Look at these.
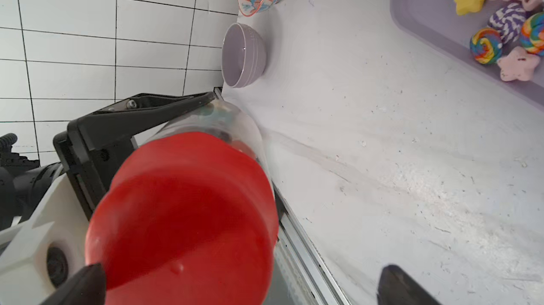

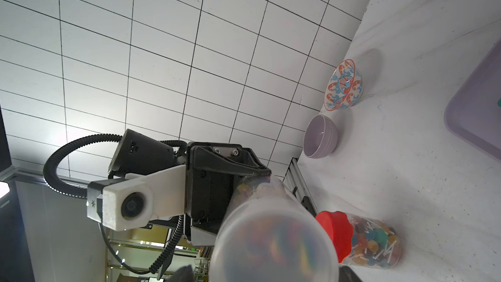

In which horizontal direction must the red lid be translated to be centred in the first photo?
right

